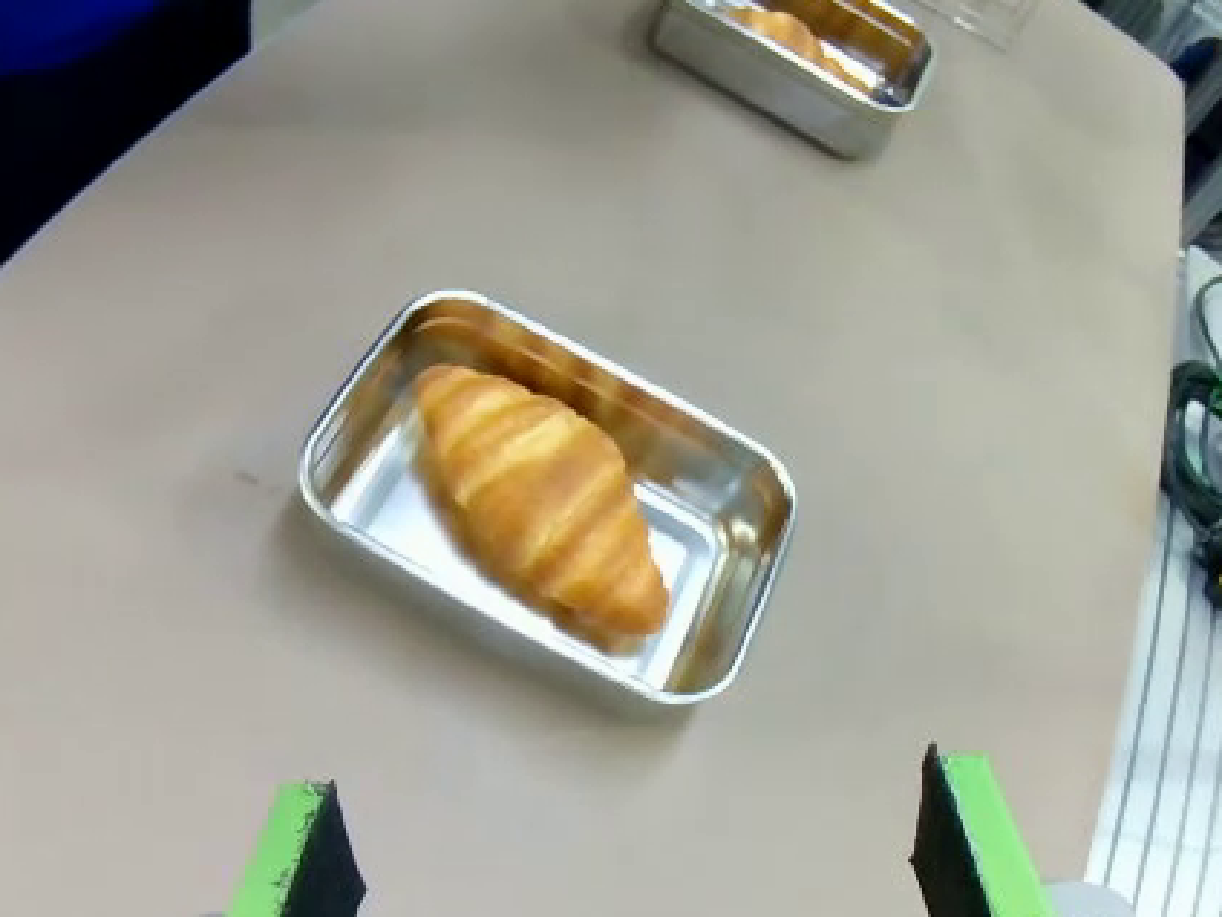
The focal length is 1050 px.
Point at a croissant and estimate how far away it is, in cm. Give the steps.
Location: (534, 497)
Edge pixels: (419, 420), (663, 583)
Span in the image = √((663 − 419)² + (583 − 420)²) = 293 px
True span ≈ 12.4 cm
Depth = focal length × true span ÷ span in the image = 1050 × 12.4 ÷ 293 = 44.4 cm
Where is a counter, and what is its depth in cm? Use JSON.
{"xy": [38, 618], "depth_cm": 36.9}
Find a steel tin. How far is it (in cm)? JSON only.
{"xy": [494, 601], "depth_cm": 42.9}
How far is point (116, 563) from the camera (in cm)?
38.9
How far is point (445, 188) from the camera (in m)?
0.53
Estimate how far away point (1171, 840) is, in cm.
63.6
